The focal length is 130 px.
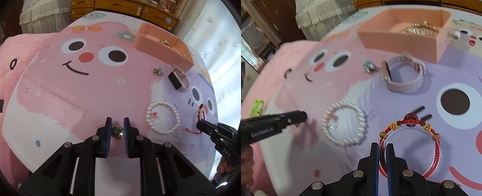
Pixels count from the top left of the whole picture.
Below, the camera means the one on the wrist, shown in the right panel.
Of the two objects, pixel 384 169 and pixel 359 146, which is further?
pixel 359 146

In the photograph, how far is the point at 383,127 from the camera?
17.4 centimetres

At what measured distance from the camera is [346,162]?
0.160 m

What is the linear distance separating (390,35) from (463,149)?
0.712ft

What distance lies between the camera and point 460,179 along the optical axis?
0.094 meters

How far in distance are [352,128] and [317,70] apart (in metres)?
0.216

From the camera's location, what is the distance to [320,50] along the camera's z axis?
41.7cm

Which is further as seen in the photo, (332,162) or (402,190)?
(332,162)

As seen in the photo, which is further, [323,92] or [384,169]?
[323,92]

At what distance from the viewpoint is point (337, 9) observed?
141.1 cm

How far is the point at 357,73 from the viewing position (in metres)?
0.260

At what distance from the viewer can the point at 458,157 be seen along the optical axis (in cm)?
10.8

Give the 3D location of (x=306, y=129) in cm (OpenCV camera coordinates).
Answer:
(-10.0, 5.3, 22.2)

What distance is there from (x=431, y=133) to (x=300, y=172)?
0.195 metres

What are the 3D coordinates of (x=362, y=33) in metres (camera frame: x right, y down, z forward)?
(-0.001, -0.142, 0.273)

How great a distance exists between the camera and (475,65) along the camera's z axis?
0.556ft

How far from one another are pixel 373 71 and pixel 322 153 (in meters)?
0.166
